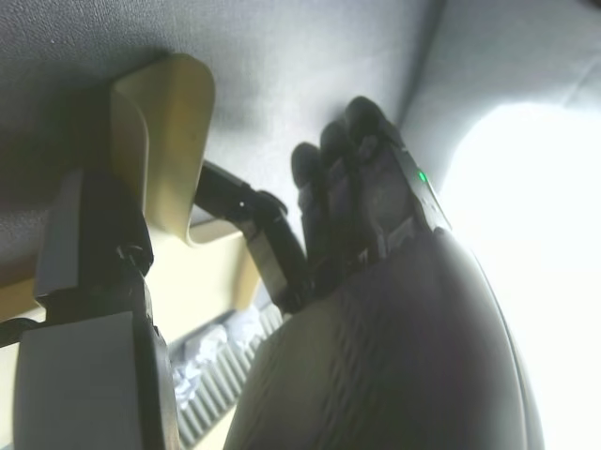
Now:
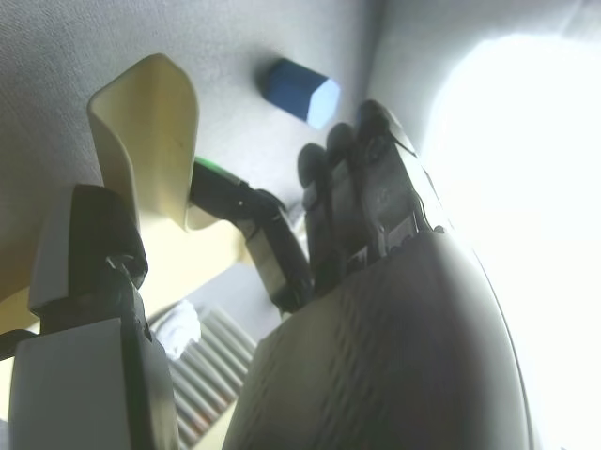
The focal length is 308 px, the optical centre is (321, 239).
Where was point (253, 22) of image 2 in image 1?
[341, 86]
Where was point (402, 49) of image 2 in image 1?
[432, 106]
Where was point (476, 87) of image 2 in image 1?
[492, 139]
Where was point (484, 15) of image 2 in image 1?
[502, 87]
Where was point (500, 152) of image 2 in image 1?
[509, 191]
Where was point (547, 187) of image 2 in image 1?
[547, 222]
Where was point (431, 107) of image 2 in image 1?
[453, 152]
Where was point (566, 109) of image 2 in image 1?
[565, 160]
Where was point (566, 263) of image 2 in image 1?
[563, 287]
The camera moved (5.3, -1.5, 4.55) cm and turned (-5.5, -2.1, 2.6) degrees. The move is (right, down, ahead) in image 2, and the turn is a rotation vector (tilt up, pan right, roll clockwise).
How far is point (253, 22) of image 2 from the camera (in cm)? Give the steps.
Same point in image 1: (341, 86)
Lens distortion: small
Corrected for the turn = (341, 86) rotated by (5.5, 2.1, -2.6) degrees = (346, 46)
Parallax in x = 346 − 253 = 93 px
Pixels from centre = 346 − 321 = 25 px
Depth = (focal length × move right − pixels from centre × move ahead) / parallax = (308 × 5.3 − 25 × 4.55) / 93 = (1632.4 − 113.75) / 93 = 1518.65 / 93 = 16.3 cm
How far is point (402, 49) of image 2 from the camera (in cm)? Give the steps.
Same point in image 1: (432, 106)
Lens distortion: small
Corrected for the turn = (432, 106) rotated by (5.5, 2.1, -2.6) degrees = (444, 61)
Parallax in x = 444 − 402 = 42 px
Pixels from centre = 444 − 321 = 123 px
Depth = (focal length × move right − pixels from centre × move ahead) / parallax = (308 × 5.3 − 123 × 4.55) / 42 = (1632.4 − 559.65) / 42 = 1072.75 / 42 = 25.5 cm
